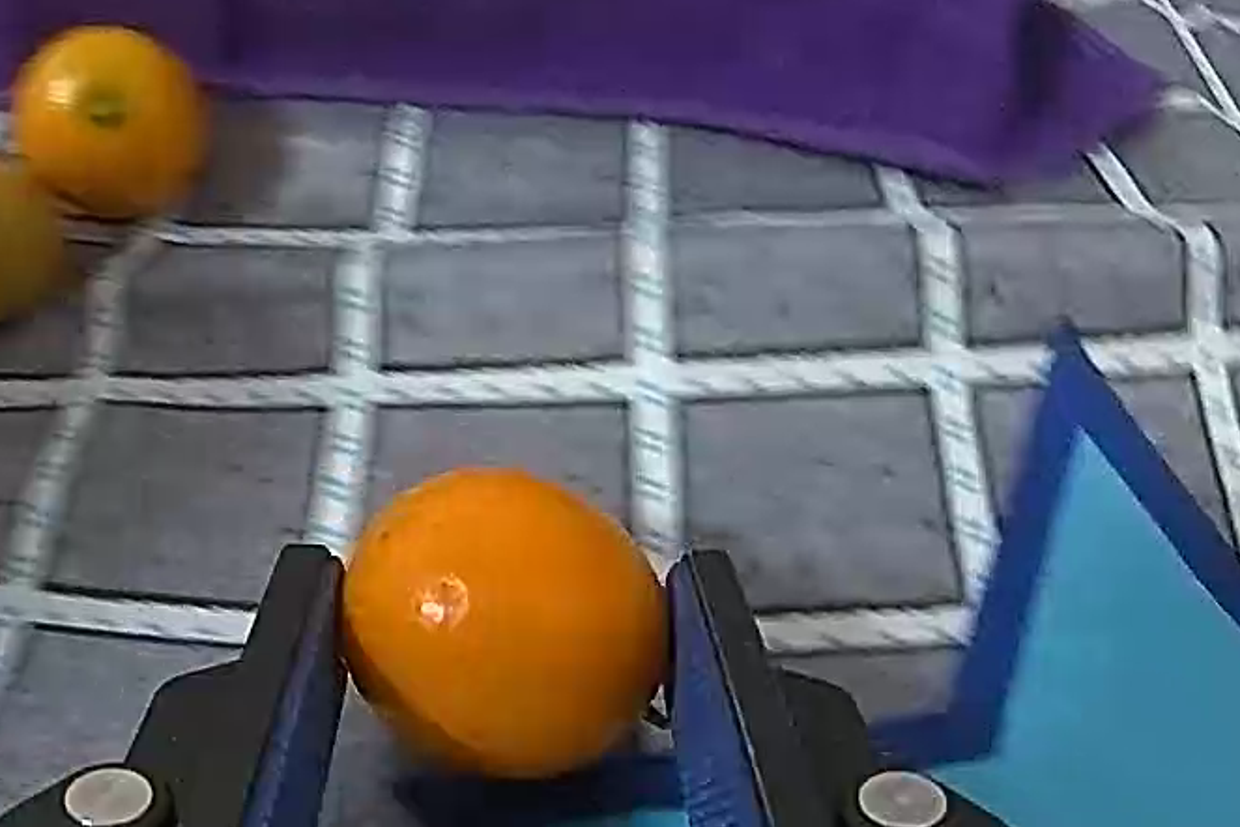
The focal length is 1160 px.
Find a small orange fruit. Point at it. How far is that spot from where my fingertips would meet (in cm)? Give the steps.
Where the fingertips would meet: at (513, 607), depth ≈ 12.9 cm
Small orange fruit: at (504, 646), depth ≈ 10.2 cm
Ahead = object depth - fingertip depth = 10.2 - 12.9 = -2.7 cm
Right of the fingertips ≈ -0.1 cm
Down from the fingertips ≈ -0.4 cm
Straight-line distance = √(ahead² + right² + down²) = √((-2.7)² + (-0.1)² + (-0.4)²) = 2.7 cm
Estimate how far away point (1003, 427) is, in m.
0.151
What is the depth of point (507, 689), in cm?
10.2
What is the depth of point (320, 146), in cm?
20.4
